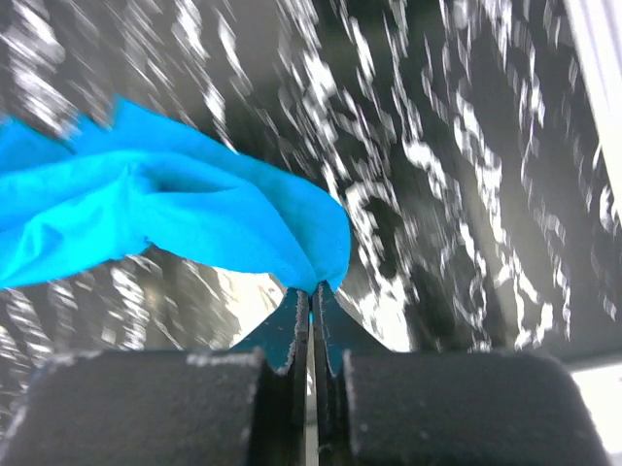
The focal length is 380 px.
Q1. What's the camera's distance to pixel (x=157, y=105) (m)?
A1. roughly 0.450 m

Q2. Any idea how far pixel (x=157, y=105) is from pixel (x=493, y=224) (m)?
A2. roughly 0.407 m

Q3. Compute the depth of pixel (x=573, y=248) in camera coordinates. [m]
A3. roughly 0.397 m

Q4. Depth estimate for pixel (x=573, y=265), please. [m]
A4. roughly 0.398 m

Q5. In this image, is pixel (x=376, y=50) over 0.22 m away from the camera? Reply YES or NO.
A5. YES

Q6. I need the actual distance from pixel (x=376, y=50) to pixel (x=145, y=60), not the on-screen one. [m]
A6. roughly 0.271 m

